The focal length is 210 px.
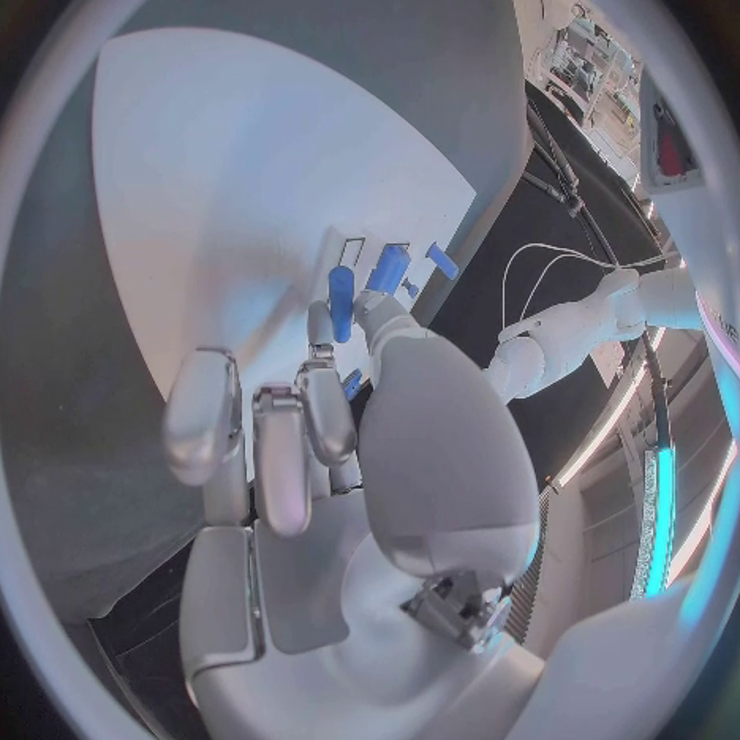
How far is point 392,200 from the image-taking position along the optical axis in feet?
0.45

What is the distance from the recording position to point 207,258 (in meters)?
0.07

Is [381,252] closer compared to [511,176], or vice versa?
[381,252]

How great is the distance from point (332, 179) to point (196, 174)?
6.5 cm

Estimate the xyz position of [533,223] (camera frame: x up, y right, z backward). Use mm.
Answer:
(376, 534, -509)

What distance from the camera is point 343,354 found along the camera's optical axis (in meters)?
0.26

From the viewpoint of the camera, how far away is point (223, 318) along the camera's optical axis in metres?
0.09

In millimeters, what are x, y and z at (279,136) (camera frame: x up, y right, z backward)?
(71, -34, -58)

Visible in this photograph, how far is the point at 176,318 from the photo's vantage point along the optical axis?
0.228ft

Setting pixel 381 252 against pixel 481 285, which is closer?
pixel 381 252

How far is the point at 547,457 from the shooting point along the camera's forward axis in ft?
2.80

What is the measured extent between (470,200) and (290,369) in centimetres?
30.5

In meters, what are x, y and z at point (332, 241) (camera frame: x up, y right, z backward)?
(0.062, -0.022, -0.118)

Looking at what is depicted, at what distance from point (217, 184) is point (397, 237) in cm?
15.2

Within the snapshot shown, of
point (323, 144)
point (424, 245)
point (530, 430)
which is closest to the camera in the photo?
point (323, 144)

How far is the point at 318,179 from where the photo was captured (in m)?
0.09

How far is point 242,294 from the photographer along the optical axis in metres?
0.09

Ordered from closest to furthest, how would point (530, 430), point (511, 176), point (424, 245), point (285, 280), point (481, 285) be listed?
point (285, 280), point (424, 245), point (511, 176), point (481, 285), point (530, 430)

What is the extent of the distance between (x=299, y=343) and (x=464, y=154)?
0.22m

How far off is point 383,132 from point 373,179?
0.03m

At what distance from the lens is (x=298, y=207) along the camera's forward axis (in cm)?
8.7

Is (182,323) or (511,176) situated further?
(511,176)
